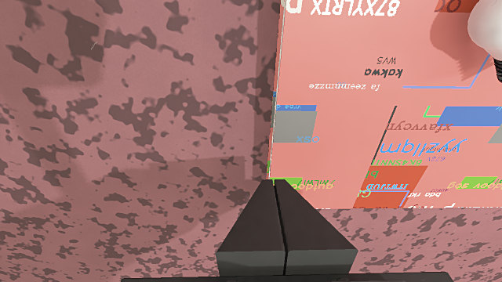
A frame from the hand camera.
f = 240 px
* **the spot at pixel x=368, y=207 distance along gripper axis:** 1.7 cm.
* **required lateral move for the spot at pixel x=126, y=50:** Left.
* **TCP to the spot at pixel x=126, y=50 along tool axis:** 2.9 cm.
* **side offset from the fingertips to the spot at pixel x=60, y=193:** Left by 13.8 cm.
